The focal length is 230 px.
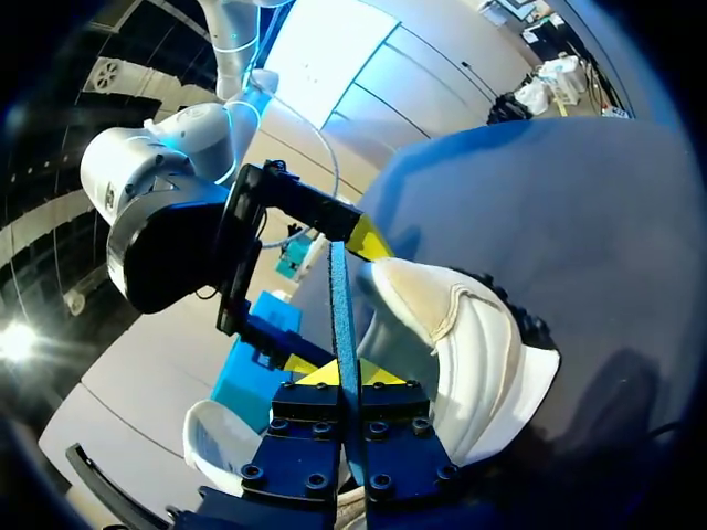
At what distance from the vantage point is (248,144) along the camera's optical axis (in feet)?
1.217

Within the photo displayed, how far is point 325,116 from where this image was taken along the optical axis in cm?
141.5

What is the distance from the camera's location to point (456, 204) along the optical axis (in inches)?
11.33

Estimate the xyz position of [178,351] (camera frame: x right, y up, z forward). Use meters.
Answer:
(-1.618, -0.758, 1.644)

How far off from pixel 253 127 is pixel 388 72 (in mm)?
1807

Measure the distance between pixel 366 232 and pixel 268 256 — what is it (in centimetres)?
258.7

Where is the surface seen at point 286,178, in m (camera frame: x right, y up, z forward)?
(-0.037, 0.052, 0.121)

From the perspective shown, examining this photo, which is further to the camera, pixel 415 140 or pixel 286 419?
pixel 415 140

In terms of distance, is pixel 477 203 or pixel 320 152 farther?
pixel 320 152

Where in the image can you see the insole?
(344, 310)

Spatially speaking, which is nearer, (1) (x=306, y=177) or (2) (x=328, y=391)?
(2) (x=328, y=391)

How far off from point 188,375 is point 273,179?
224.1 centimetres

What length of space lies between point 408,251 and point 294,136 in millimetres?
1943

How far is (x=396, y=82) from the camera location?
147.6 cm

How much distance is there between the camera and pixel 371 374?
0.307 feet

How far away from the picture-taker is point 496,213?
0.210 metres

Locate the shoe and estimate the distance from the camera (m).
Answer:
[481, 353], 0.080 m

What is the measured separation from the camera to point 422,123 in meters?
1.685

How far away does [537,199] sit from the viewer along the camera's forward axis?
16.3cm
